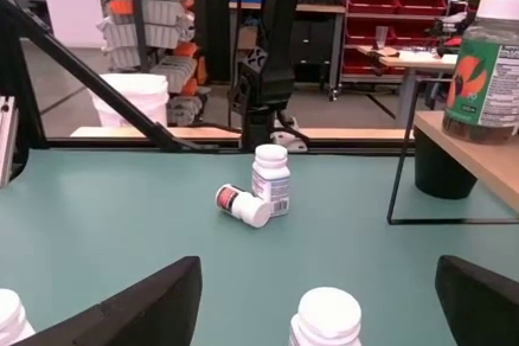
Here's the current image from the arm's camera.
- the white bottle at pixel <270, 180> forward separation from fingertips along the approach axis (millimeters): 347
- the white bottle at pixel <270, 180> L-R distance from jaws (millimeters; use signs: + is right): -24
